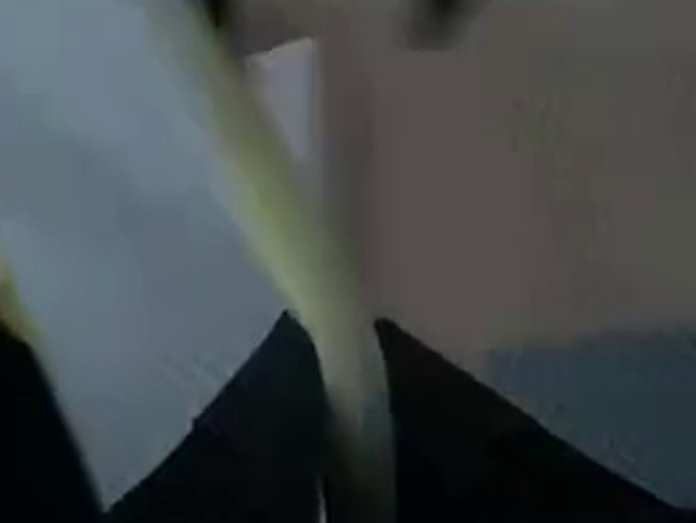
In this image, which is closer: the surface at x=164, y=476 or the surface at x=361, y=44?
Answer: the surface at x=164, y=476
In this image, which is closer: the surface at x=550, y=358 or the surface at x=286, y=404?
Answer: the surface at x=286, y=404
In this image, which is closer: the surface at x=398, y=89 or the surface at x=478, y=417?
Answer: the surface at x=478, y=417
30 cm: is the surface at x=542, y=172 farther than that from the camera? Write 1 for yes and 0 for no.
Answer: 0
